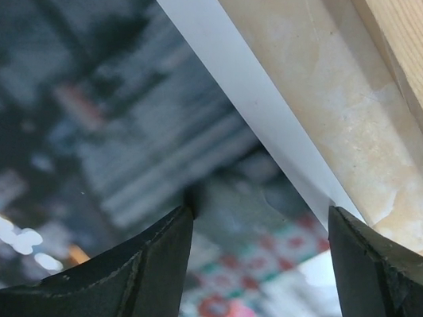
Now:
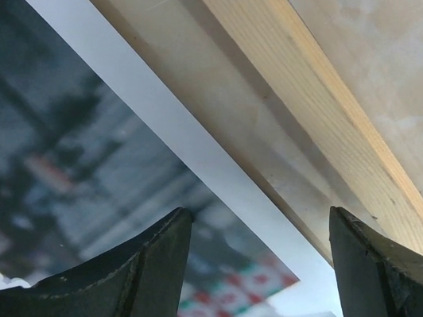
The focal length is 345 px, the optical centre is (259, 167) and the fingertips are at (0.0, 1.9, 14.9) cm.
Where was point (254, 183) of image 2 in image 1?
[305, 133]
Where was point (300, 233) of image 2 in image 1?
[345, 194]
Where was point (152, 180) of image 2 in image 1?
[193, 122]
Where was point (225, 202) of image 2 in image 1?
[270, 152]
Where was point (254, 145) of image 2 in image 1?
[311, 89]
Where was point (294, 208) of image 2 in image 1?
[342, 164]
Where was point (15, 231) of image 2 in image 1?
[33, 173]
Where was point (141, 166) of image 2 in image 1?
[183, 104]
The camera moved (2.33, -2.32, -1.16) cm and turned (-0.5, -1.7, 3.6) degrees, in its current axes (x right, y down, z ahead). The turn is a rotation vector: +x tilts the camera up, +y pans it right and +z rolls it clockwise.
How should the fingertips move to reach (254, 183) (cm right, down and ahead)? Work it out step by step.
In image 1: (305, 133)
Lens distortion: small
Corrected for the turn = (305, 133) rotated by (0.5, 1.7, -3.6) degrees = (313, 127)
Disparity in x = 313 - 254 = 59 px
Pixels from centre = 313 - 259 = 54 px
Depth = (focal length * move right - pixels from centre * move ahead) / disparity = (345 * 2.33 - 54 * (-1.16)) / 59 = (803.85 - (-62.64)) / 59 = 866.49 / 59 = 14.7 cm
Right of the camera = (x - centre x) * depth / focal length = (254 - 259) * 14.7 / 345 = -0.2 cm
Down from the camera = (y - centre y) * depth / focal length = (183 - 167) * 14.7 / 345 = 0.7 cm
From the fingertips = (right, down, depth) - fingertips = (-0.2, 0.7, 14.7) - (0.0, 1.9, 14.9) = (-0.2, -1.2, -0.2) cm
Between the fingers? maybe
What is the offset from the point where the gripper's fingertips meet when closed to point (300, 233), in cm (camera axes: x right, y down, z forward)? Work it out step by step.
In image 1: (345, 194)
Lens distortion: small
Corrected for the turn = (345, 194) rotated by (0.5, 1.7, -3.6) degrees = (357, 185)
Disparity in x = 357 - 300 = 57 px
Pixels from centre = 357 - 259 = 98 px
Depth = (focal length * move right - pixels from centre * move ahead) / disparity = (345 * 2.33 - 98 * (-1.16)) / 57 = (803.85 - (-113.68)) / 57 = 917.53 / 57 = 16.1 cm
Right of the camera = (x - centre x) * depth / focal length = (300 - 259) * 16.1 / 345 = 1.9 cm
Down from the camera = (y - centre y) * depth / focal length = (233 - 167) * 16.1 / 345 = 3.1 cm
From the fingertips = (right, down, depth) - fingertips = (1.9, 3.1, 16.1) - (0.0, 1.9, 14.9) = (1.9, 1.2, 1.2) cm
Between the fingers? maybe
